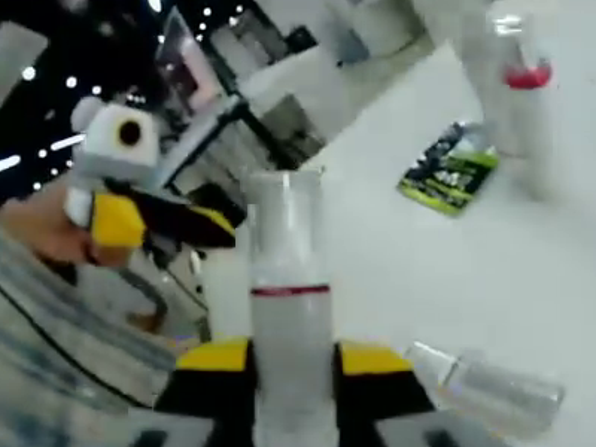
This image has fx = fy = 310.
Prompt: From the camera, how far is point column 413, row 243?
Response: About 313 millimetres.

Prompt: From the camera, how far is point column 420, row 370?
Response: About 215 millimetres.

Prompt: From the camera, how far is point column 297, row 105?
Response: About 1955 millimetres.

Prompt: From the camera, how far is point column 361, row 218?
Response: About 399 millimetres.

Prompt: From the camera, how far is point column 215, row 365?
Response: About 91 millimetres.

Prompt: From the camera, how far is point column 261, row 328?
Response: About 98 millimetres.

